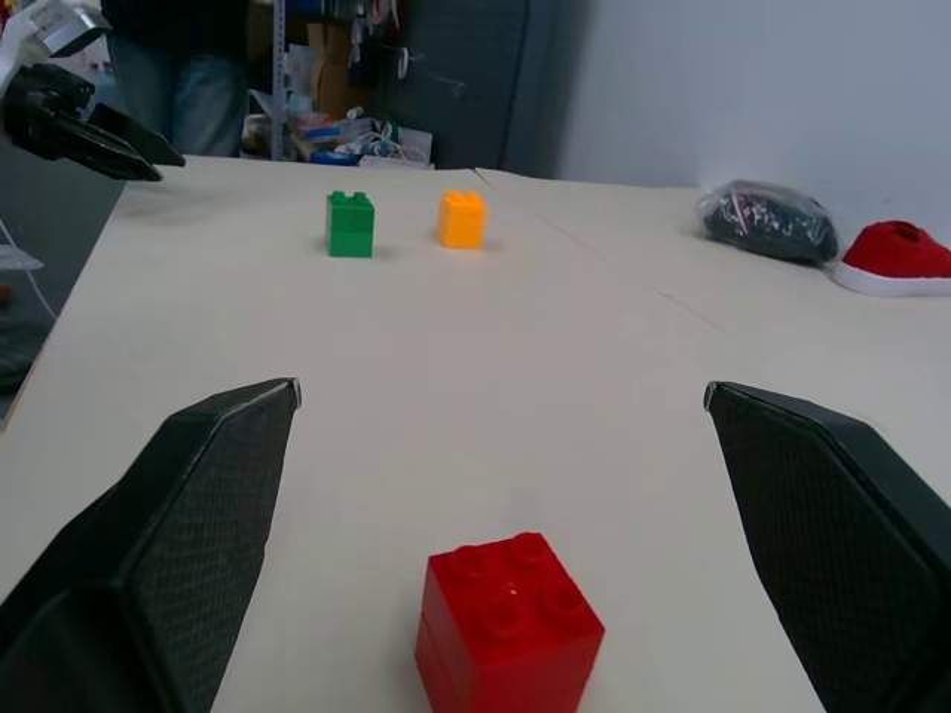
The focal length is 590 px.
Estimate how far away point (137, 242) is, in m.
0.401
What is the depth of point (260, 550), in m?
0.084
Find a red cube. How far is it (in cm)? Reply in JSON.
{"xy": [508, 620], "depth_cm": 12.6}
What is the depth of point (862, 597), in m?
0.064
